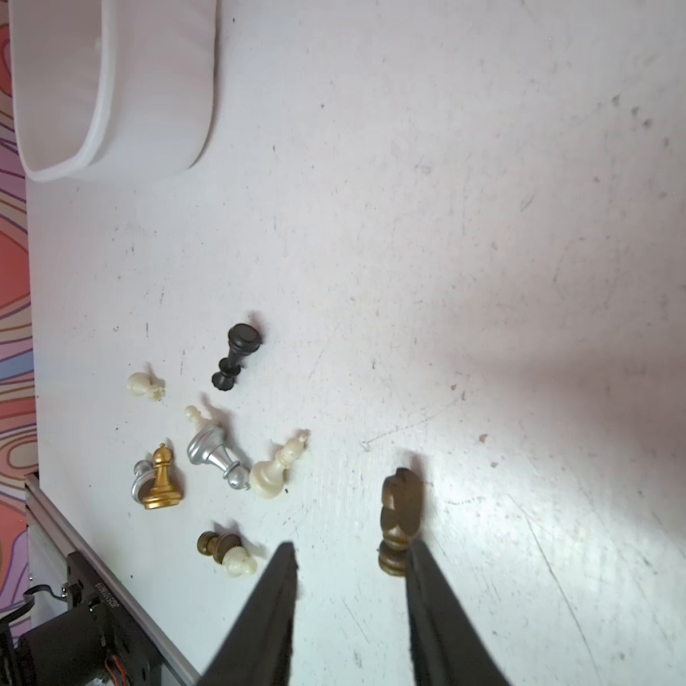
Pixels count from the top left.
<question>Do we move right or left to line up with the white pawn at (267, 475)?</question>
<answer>I'd say left.</answer>
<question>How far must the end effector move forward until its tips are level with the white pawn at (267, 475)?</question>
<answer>Estimated 3.7 in.</answer>
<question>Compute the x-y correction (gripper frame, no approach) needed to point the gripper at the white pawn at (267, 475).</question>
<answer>It's 1.9 in left and 2.6 in down in the gripper's frame.</answer>
